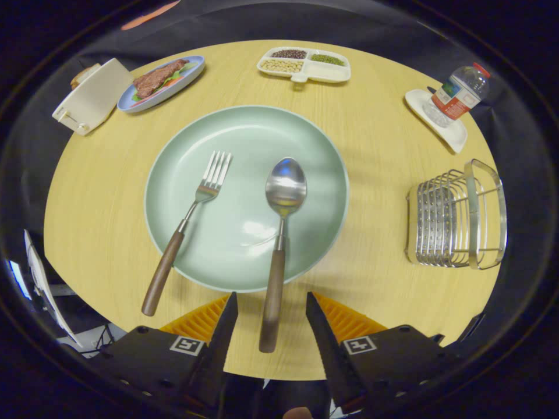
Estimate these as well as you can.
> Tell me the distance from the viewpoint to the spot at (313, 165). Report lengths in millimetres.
Its depth is about 182mm.
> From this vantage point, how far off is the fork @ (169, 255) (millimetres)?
The camera is 143mm from the fork @ (169, 255).
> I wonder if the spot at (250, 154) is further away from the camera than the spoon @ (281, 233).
yes
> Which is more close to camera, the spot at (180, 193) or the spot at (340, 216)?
The spot at (340, 216), it seems.
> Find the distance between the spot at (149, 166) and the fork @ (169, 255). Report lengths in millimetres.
Around 146mm, point to point.
